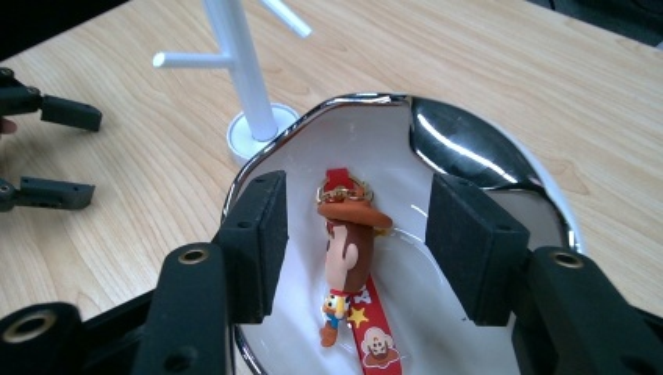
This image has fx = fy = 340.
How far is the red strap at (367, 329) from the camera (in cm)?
16.0
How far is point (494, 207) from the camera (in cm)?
8.6
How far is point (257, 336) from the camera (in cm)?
13.4
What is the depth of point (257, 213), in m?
0.08
